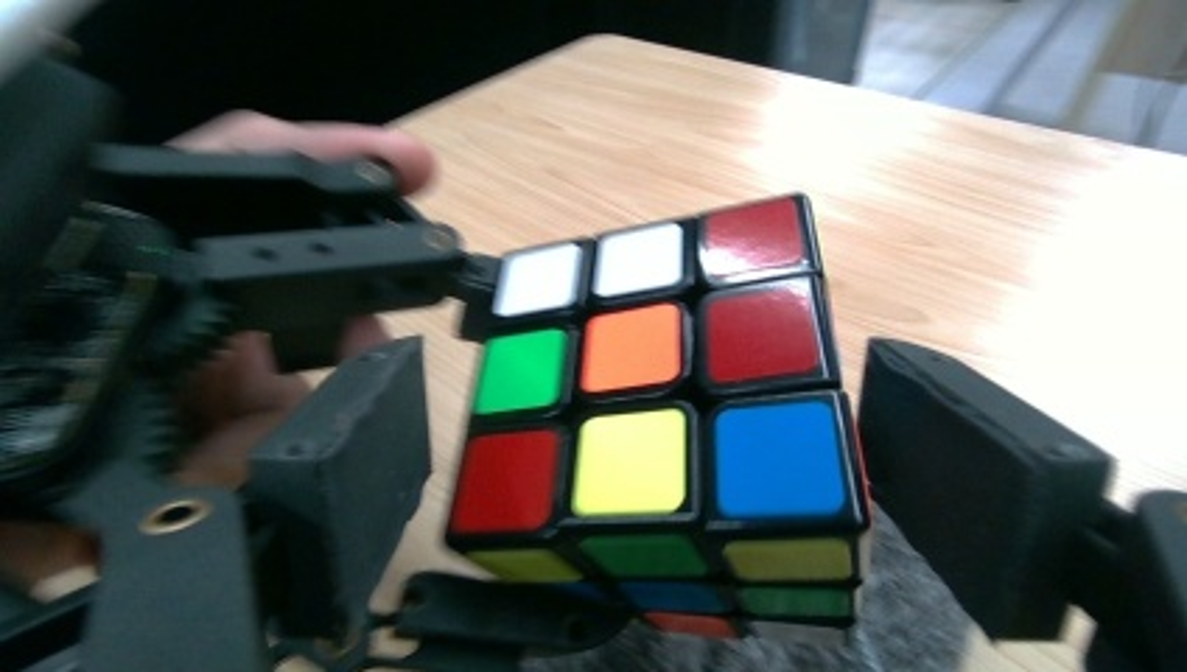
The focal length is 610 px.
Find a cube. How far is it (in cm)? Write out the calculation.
Pixel: (636, 421)
Edges: (458, 484), (850, 405)
Apparent span = sqrt((850 - 458)**2 + (484 - 405)**2) = 400 px
True span ~ 5.7 cm
Depth = focal length * true span / apparent span = 610 * 5.7 / 400 = 8.7 cm
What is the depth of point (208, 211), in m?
0.119
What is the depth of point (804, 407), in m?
0.080
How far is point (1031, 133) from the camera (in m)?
0.418
